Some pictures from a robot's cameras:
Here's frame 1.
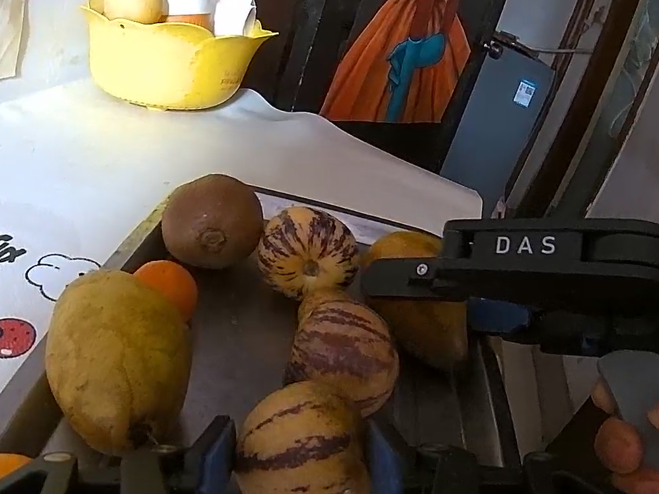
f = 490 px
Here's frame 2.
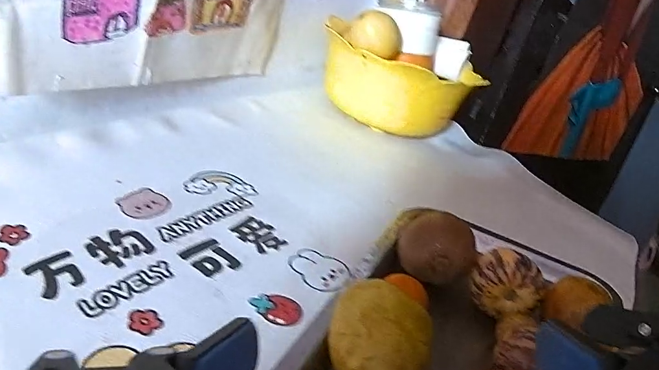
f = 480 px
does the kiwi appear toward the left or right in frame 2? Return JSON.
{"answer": "right"}
